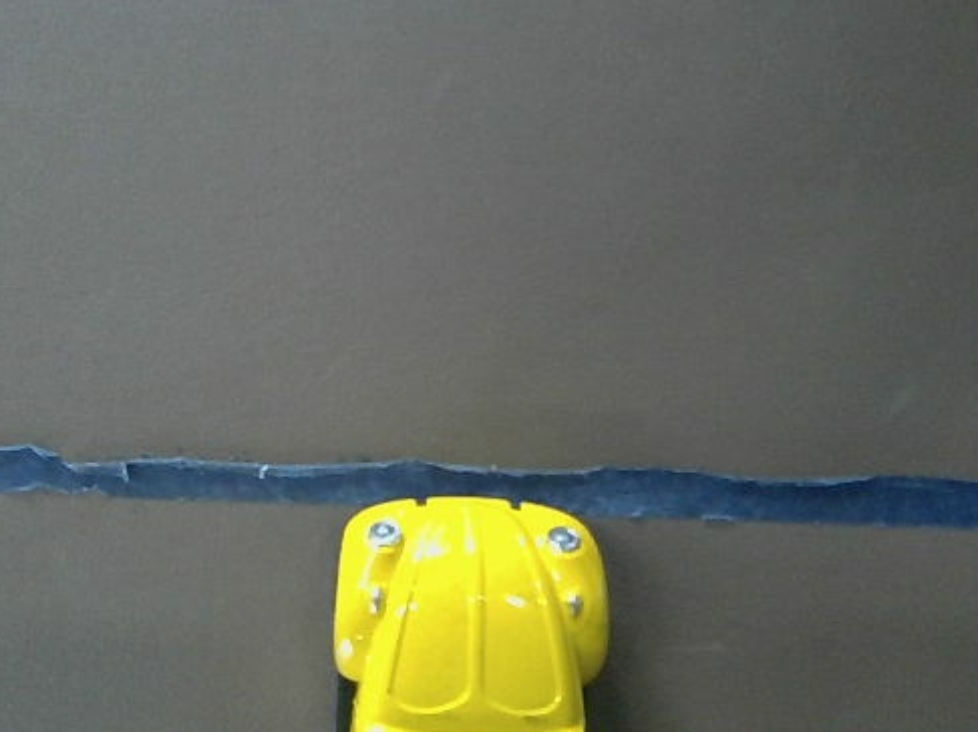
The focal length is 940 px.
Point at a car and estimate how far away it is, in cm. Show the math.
Pixel: (473, 600)
Endpoints: (335, 624), (608, 624)
Apparent span = 608 - 335 = 273 px
Physical span ≈ 4.7 cm
Depth = focal length * physical span / apparent span = 940 * 4.7 / 273 = 16.2 cm
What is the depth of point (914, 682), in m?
0.179
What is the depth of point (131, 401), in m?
0.180
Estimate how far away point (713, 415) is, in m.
0.181
